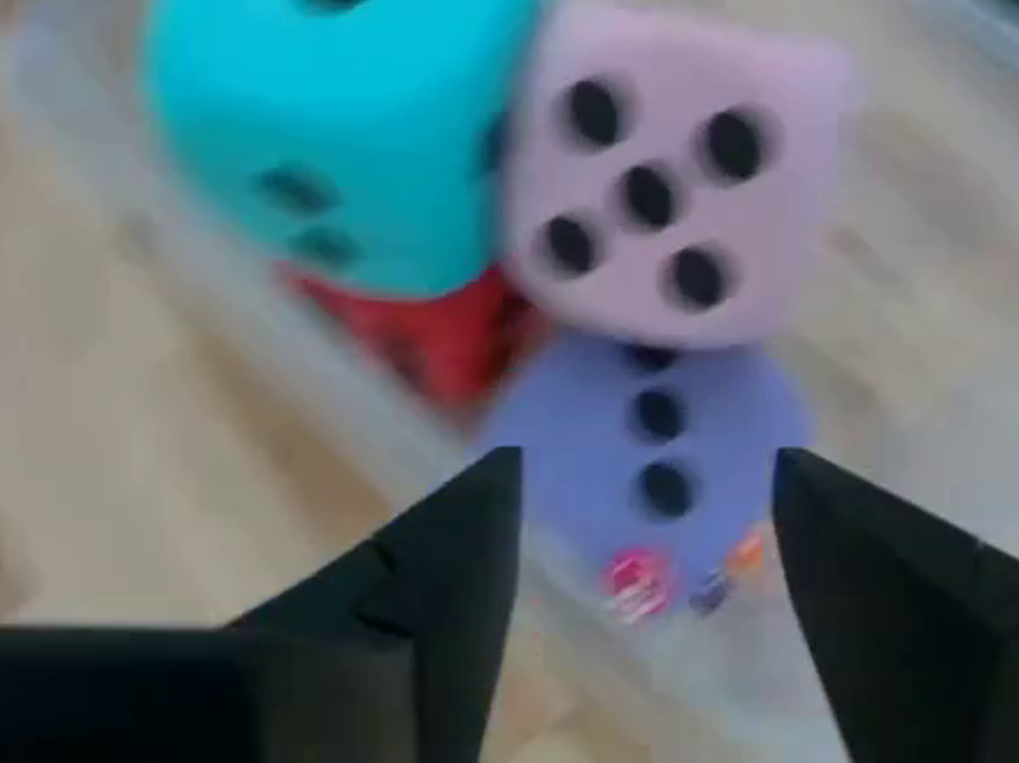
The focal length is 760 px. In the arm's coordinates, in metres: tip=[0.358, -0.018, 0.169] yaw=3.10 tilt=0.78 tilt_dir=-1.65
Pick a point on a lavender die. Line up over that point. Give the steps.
Lavender die: pixel (647, 438)
Spot straight below the gripper: (606, 570)
Offset right in the image ≈ 0.012 m
Offset up in the image ≈ 0.038 m
Image right, in the arm's axes = (cos(yaw), sin(yaw)) = (cos(3.10), sin(3.10)) = (-0.999, 0.042)
Image up, in the arm's axes = (-sin(yaw), cos(yaw)) = (-0.042, -0.999)
Move = offset right · image right + offset up · image up = 0.012 · (-0.999, 0.042) + 0.038 · (-0.042, -0.999) = (-0.014, -0.037) m
Target = tip + move = (0.358, -0.018) + (-0.014, -0.037) = (0.344, -0.055) m
Length of the move = √((-0.014)² + (-0.037)²) = 0.040 m
Already lined up (within 0.02 m)? 0.040 ≥ 0.02, so no
